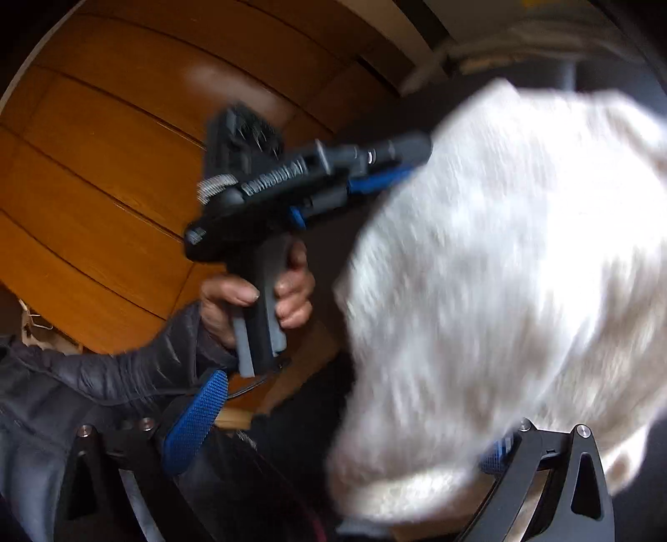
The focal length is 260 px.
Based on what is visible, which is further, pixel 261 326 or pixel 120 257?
pixel 120 257

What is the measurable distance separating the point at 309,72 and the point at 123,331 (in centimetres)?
170.5

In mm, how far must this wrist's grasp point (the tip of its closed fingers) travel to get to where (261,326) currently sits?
100

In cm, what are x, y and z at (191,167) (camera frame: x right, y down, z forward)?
(-60.6, -51.7, 89.3)

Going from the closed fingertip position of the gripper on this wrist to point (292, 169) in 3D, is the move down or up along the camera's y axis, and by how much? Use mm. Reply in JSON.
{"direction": "up", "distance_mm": 104}

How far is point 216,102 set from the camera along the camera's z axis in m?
0.81

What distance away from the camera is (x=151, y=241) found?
3.212 ft

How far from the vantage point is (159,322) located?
3.818ft

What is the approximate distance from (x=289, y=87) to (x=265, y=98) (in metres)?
0.12

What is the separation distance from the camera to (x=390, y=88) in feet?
3.20

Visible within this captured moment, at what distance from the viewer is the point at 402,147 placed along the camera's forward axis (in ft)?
0.47

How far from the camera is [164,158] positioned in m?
0.83

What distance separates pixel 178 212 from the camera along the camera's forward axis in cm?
96.8

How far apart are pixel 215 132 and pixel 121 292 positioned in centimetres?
135.0

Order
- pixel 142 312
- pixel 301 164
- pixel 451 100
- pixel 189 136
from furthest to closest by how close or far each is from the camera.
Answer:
pixel 142 312 → pixel 189 136 → pixel 451 100 → pixel 301 164

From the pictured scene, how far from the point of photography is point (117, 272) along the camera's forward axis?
97.3 centimetres

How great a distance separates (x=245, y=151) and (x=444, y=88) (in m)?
0.52

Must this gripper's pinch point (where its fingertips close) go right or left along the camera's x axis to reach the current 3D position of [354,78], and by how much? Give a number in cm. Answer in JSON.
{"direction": "right", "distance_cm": 10.8}

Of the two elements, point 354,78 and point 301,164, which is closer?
point 301,164

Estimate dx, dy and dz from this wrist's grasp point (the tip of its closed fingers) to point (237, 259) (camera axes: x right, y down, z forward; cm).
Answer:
(-7.8, -5.9, 6.9)

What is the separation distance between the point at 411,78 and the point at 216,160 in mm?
832

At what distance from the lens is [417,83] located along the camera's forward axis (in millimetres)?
594

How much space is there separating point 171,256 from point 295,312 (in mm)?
1120

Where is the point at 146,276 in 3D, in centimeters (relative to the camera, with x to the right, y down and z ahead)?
(-93.6, -5.6, 104.1)

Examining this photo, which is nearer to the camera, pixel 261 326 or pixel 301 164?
pixel 301 164

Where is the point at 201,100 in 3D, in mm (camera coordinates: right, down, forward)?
(-565, -812, 774)

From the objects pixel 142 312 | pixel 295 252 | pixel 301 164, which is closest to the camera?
pixel 301 164
